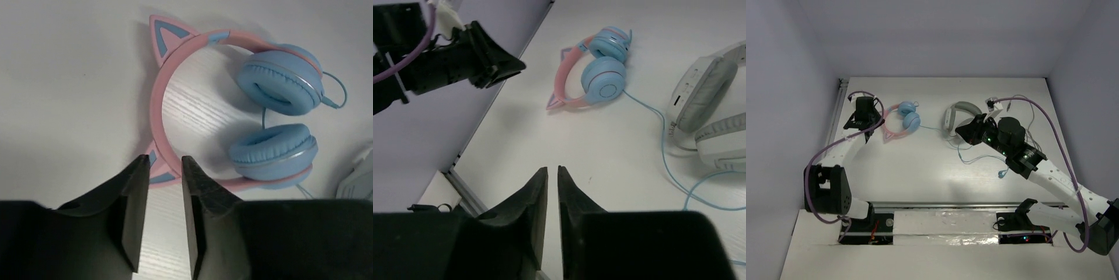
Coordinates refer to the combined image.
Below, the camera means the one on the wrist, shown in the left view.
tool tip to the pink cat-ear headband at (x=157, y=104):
11 centimetres
